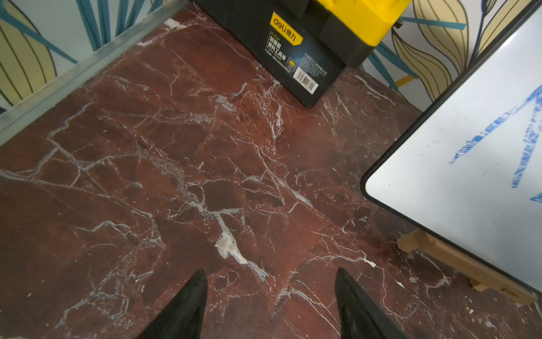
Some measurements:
- viewer distance to the whiteboard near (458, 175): 8.1 in
- alignment offset from the tool axis to the wooden stand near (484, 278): 11.3 in right, 5.9 in down
- the whiteboard L/R of the jaws: right
